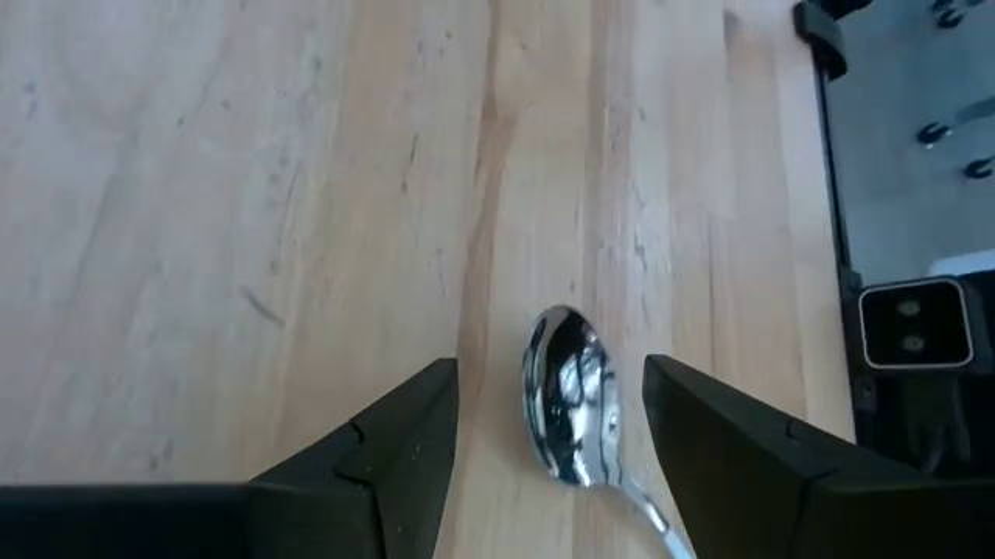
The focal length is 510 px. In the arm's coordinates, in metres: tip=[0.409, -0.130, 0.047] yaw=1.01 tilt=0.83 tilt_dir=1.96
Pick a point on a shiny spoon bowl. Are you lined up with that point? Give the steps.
Shiny spoon bowl: at (568, 395)
Where the gripper would land, going straight down: (444, 390)
Error right in the image ≈ 0.029 m
Error up in the image ≈ -0.002 m
Image right, in the arm's axes = (cos(yaw), sin(yaw)) = (cos(1.01), sin(1.01)) = (0.532, 0.847)
Image up, in the arm's axes = (-sin(yaw), cos(yaw)) = (-0.847, 0.532)
Move = error right × image right + error up × image up = 0.029 × (0.532, 0.847) + (-0.002) × (-0.847, 0.532) = (0.017, 0.023) m
Goal = tip + move = (0.409, -0.130) + (0.017, 0.023) = (0.426, -0.107) m
Length of the move = √(0.017² + 0.023²) = 0.029 m
Lined up (within 0.02 m)? 0.029 ≥ 0.02, so no
